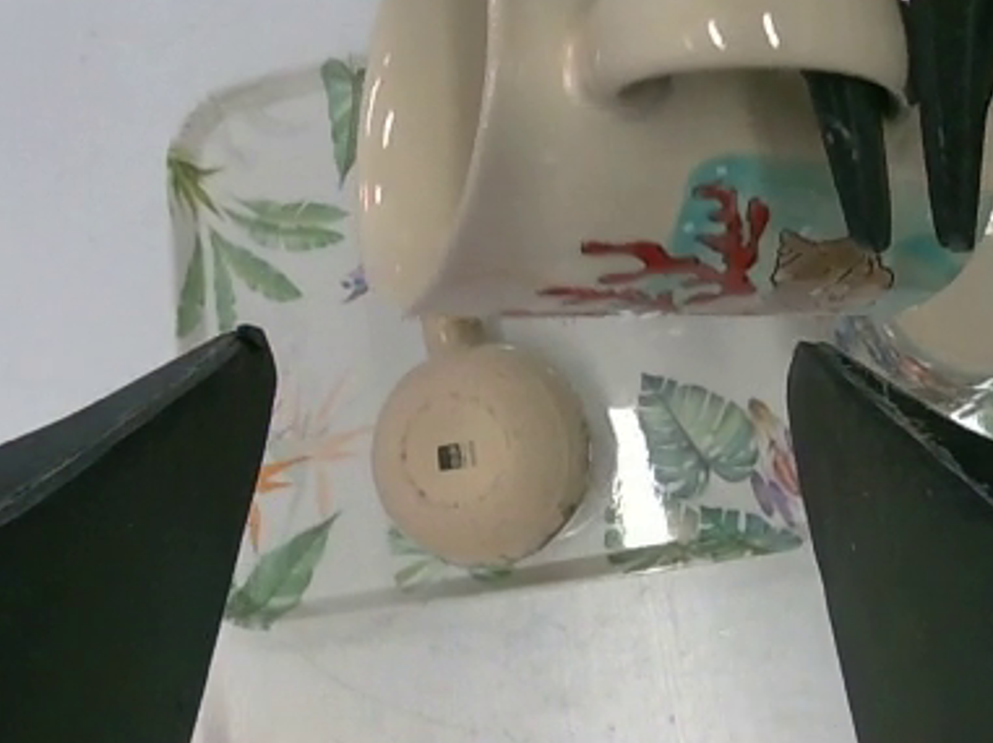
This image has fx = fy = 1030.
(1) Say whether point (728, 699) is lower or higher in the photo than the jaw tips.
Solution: lower
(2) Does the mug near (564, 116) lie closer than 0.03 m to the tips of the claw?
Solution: no
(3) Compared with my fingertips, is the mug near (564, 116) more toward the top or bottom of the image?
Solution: top
